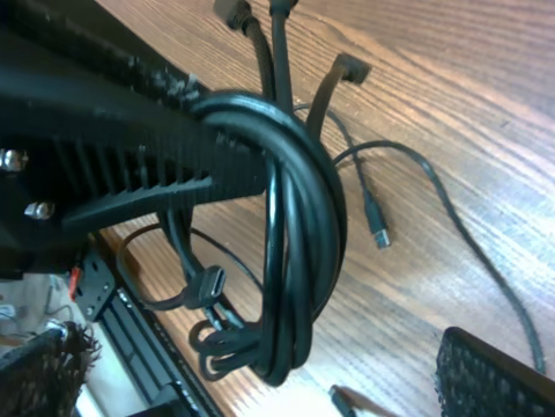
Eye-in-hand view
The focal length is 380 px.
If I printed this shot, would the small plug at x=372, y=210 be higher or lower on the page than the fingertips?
higher

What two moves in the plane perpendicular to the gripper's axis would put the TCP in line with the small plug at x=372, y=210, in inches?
right: 3.4 and down: 2.4

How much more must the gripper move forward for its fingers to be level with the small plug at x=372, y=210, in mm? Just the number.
212

